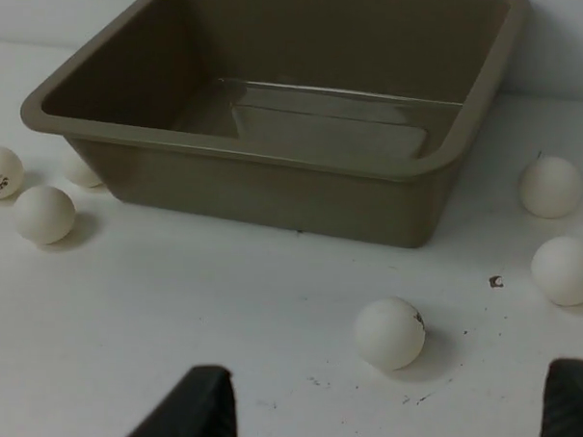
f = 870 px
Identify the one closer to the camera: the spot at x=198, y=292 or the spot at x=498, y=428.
spot at x=498, y=428
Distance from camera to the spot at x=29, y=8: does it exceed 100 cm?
no
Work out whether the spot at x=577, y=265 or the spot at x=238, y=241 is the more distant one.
spot at x=238, y=241
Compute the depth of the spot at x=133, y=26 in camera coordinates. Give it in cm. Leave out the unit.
68.0
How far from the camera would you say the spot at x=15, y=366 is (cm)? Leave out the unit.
54.6
